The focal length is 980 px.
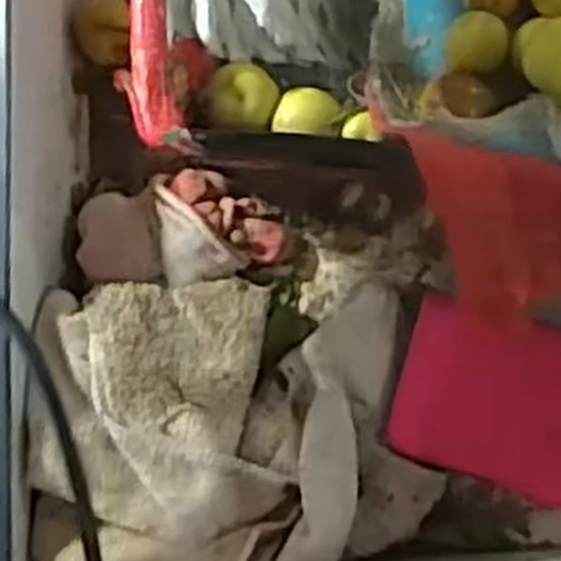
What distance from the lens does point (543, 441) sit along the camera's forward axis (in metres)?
0.48

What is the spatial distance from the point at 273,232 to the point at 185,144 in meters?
0.08

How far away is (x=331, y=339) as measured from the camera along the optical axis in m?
0.51

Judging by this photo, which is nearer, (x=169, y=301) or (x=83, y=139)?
(x=169, y=301)

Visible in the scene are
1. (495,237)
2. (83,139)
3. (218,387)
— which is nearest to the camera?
(495,237)

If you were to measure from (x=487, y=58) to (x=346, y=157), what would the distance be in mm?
90

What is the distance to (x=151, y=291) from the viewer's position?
1.660 feet

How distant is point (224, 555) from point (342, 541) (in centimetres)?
5.3

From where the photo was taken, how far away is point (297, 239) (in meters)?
0.54

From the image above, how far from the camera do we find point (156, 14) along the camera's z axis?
0.48 metres

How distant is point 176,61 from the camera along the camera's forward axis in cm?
48.7

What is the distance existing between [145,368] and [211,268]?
0.207 ft

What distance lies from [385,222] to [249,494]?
0.15 meters

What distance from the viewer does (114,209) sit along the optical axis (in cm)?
53.2

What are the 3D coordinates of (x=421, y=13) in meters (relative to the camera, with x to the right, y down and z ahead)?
(0.077, -0.147, 0.522)

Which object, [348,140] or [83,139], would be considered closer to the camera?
[348,140]

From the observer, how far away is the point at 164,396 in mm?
493

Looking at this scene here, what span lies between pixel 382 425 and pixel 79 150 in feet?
0.74

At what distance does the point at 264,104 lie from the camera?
0.51m

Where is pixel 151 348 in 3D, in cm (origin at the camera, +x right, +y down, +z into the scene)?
(-6.0, 3.2, 49.6)

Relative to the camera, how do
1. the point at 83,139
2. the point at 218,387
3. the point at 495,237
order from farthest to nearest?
the point at 83,139, the point at 218,387, the point at 495,237

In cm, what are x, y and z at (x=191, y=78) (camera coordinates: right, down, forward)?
(-4.5, -10.5, 51.3)

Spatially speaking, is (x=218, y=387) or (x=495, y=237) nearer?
(x=495, y=237)
